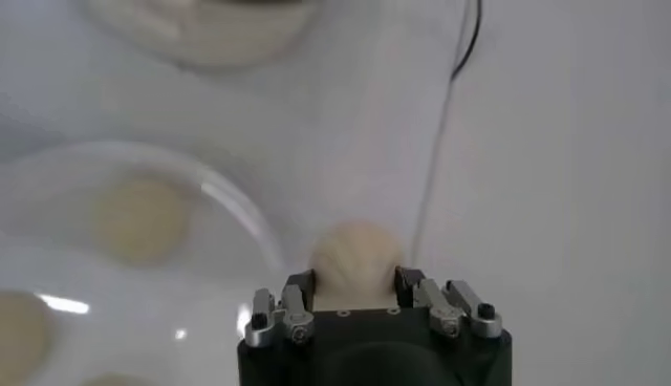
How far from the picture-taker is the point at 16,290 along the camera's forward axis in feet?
0.964

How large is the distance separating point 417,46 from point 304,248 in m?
0.363

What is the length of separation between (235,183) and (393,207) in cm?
22.5

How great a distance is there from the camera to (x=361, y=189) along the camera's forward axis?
0.476 m

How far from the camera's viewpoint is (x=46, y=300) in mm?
303

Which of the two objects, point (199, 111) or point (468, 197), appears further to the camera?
point (468, 197)

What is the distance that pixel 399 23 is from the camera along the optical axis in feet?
1.736

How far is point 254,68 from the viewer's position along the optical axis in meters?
0.421

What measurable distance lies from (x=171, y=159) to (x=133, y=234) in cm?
8.2

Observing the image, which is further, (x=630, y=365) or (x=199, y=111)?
(x=630, y=365)

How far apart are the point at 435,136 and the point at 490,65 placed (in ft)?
0.657

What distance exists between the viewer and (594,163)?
72.5 cm

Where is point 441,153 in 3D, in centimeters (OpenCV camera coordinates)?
(16.2, -7.2, 54.2)

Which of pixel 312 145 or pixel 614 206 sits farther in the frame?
pixel 614 206

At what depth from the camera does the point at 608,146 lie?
2.439 feet

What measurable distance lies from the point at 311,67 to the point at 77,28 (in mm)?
254

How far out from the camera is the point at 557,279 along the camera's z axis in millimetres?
642

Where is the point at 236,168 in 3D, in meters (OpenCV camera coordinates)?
(-0.118, -0.036, 0.398)

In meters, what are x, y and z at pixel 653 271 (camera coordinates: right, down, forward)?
(0.734, 0.166, 0.798)

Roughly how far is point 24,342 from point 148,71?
0.275 metres

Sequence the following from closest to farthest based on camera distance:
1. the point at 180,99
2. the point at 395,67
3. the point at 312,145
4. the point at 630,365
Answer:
the point at 180,99, the point at 312,145, the point at 395,67, the point at 630,365

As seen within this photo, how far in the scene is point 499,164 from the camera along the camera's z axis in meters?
0.605

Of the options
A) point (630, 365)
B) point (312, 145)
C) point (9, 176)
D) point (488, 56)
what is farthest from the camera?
point (630, 365)
